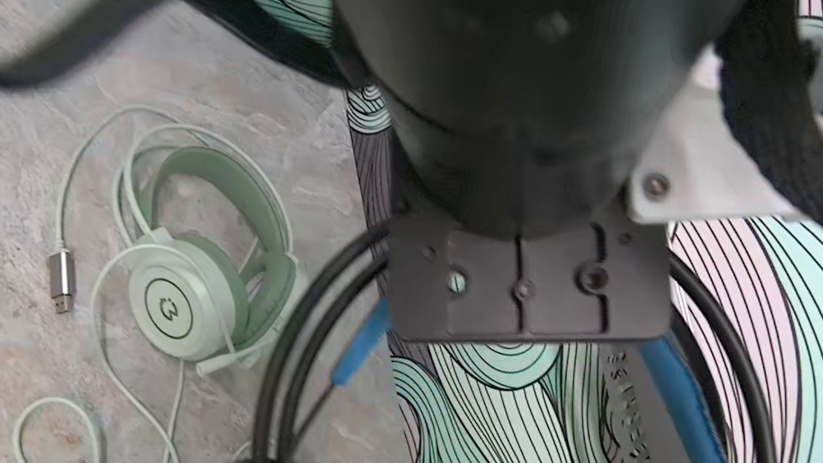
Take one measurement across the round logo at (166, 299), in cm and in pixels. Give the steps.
Actual span: about 5.1 cm
Edges: (160, 277), (177, 338)
Apparent span = sqrt((177 - 160)^2 + (338 - 277)^2) = 63 px
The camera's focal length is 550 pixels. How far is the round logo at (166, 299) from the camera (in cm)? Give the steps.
Depth = focal length * actual span / apparent span = 550 * 5.1 / 63 = 44.5 cm
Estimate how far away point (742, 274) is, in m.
0.591
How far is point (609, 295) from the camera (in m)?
0.129
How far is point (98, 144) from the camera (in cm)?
51.0
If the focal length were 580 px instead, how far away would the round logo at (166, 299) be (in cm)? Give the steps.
Depth = focal length * actual span / apparent span = 580 * 5.1 / 63 = 47.0 cm
